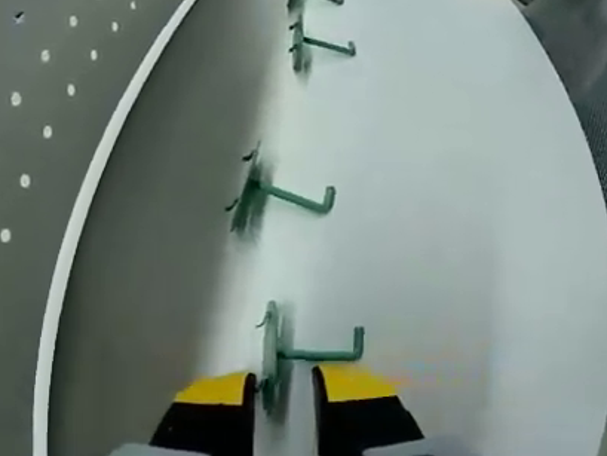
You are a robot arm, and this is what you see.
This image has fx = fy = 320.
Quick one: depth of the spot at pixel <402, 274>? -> Approximately 14.0cm.
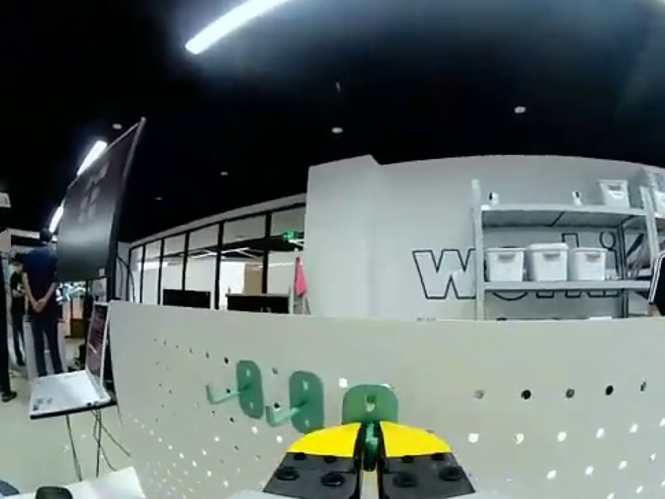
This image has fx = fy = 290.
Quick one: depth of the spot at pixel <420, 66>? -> Approximately 178.7cm.
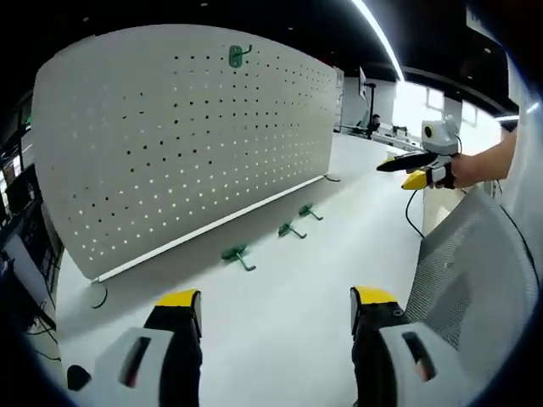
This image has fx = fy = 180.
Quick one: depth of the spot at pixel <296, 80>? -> Approximately 33.5cm.
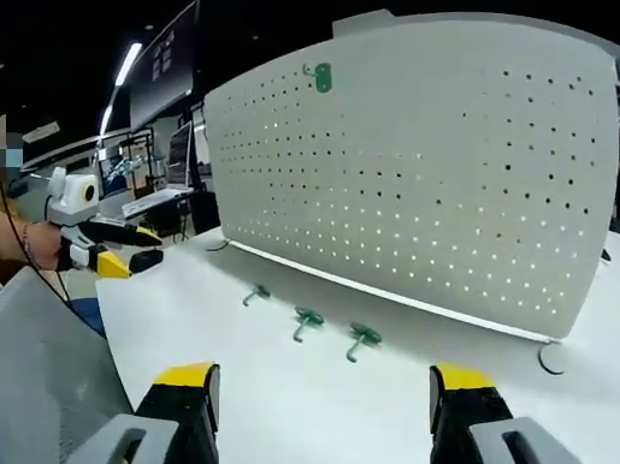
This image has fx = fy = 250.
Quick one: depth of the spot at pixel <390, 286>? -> Approximately 34.9cm.
